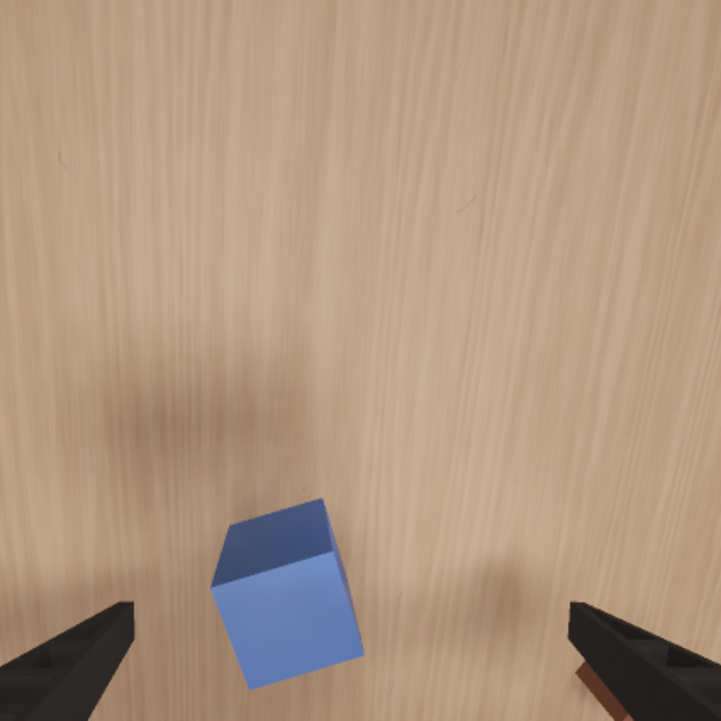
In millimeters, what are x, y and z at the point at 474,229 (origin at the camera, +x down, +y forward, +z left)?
(-36, 124, -31)

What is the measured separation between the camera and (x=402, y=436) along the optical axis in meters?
0.125

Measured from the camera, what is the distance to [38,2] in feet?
0.327

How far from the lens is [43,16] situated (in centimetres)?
10.0

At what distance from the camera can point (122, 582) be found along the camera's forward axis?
11.3 centimetres

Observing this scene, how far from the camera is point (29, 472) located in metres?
0.105

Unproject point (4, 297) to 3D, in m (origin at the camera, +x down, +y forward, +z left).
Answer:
(-0.016, 0.102, 0.098)

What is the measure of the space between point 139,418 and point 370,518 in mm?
78

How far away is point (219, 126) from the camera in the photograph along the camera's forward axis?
0.109 meters

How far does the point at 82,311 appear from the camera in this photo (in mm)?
106

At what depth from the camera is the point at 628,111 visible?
0.423 ft

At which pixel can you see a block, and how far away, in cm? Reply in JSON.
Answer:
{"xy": [285, 596], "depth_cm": 9.1}
